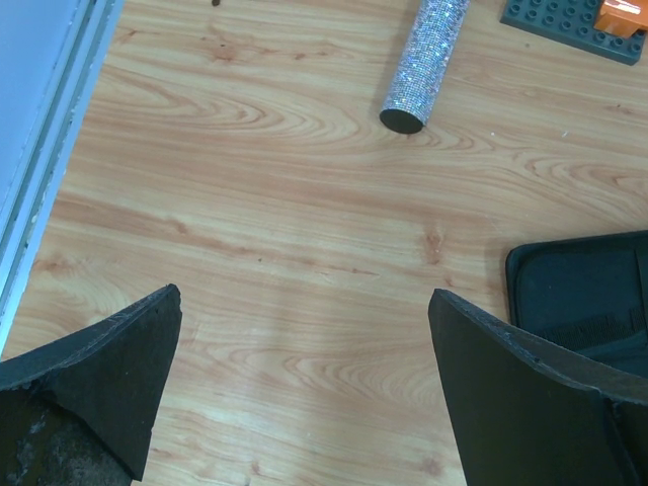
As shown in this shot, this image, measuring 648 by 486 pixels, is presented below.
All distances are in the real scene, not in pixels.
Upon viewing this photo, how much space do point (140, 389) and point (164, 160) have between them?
0.988ft

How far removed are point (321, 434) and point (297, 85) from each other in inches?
11.66

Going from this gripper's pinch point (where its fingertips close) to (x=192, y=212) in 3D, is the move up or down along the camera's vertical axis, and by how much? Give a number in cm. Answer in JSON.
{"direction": "up", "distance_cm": 4.5}

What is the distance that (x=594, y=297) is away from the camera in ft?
1.119

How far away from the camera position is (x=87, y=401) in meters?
0.083

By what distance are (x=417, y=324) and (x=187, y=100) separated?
0.278 meters

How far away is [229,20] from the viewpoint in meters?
0.410

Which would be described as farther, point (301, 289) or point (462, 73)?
point (462, 73)

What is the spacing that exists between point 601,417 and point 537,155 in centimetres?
36.8

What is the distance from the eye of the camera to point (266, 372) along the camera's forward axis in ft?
1.107

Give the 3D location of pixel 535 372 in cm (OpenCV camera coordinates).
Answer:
(4.0, 2.5, 8.4)

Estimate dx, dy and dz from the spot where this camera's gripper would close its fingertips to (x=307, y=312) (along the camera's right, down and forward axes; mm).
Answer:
(-7, 36, 200)

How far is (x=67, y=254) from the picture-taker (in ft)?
1.161

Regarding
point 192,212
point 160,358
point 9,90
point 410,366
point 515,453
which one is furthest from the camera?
point 9,90

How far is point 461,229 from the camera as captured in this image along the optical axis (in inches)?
14.55

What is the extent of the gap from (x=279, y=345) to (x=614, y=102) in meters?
0.367

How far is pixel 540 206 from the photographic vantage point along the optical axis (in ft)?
1.236

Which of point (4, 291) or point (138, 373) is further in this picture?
point (4, 291)

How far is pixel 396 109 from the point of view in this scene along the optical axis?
35.6cm

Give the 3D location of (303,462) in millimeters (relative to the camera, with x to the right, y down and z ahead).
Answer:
(-16, 164, 323)

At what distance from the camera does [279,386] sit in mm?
335

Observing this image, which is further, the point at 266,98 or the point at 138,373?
the point at 266,98

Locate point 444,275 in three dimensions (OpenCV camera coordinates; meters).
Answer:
(0.098, 0.027, 0.360)

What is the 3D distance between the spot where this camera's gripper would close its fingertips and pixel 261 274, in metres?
0.211

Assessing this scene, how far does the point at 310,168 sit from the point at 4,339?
0.302 meters

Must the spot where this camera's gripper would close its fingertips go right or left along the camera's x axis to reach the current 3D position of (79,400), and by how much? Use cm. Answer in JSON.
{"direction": "left", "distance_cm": 4.0}

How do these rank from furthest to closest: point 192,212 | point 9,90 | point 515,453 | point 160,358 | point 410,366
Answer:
point 9,90 > point 192,212 > point 410,366 > point 160,358 > point 515,453
